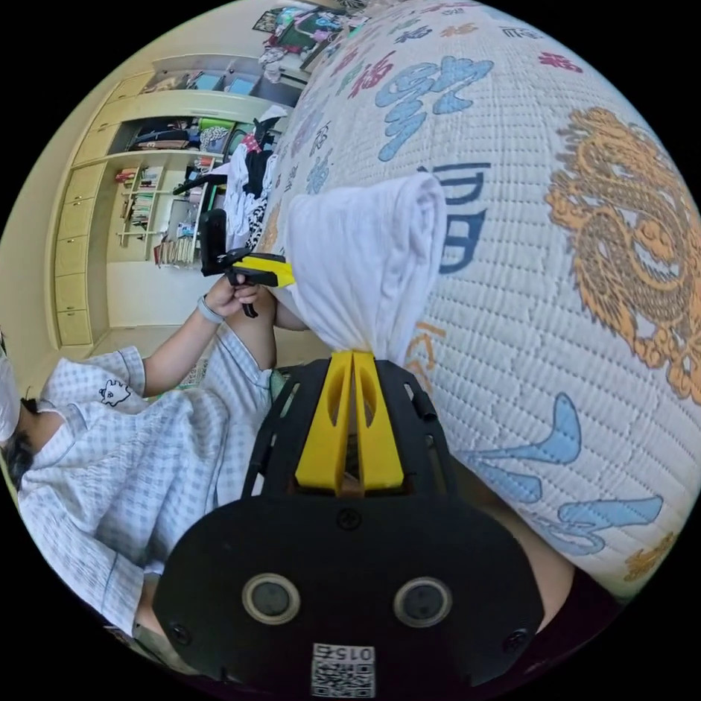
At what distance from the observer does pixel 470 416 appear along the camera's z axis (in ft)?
0.347

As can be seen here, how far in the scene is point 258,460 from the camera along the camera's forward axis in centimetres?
6.4

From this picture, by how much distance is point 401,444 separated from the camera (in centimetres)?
6.8

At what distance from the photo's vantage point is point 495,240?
0.292 feet

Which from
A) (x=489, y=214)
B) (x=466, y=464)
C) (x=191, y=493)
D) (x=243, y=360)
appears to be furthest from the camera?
(x=243, y=360)

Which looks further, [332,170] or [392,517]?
[332,170]

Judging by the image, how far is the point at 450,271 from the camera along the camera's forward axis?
0.371 ft

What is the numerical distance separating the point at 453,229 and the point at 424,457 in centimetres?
12.5

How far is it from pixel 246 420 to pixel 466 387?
337mm

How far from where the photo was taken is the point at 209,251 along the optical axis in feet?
0.863

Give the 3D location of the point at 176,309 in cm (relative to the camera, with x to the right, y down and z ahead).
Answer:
(-222.7, -54.6, 211.0)

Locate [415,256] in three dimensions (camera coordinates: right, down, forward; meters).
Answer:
(0.040, -0.058, 0.120)

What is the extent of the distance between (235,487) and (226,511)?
0.835ft

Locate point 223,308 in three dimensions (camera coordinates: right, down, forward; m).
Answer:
(-0.233, -0.080, 0.341)

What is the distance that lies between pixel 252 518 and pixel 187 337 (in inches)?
17.39

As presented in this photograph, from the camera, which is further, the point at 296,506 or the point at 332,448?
the point at 332,448

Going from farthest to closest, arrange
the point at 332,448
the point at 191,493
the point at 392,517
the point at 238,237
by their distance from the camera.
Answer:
the point at 238,237 → the point at 191,493 → the point at 332,448 → the point at 392,517

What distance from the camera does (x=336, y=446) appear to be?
0.224 ft

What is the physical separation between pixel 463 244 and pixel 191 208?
2.665 m

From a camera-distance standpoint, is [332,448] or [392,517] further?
[332,448]

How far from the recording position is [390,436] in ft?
0.233

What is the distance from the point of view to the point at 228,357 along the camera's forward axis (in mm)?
427

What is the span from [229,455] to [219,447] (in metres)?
0.019
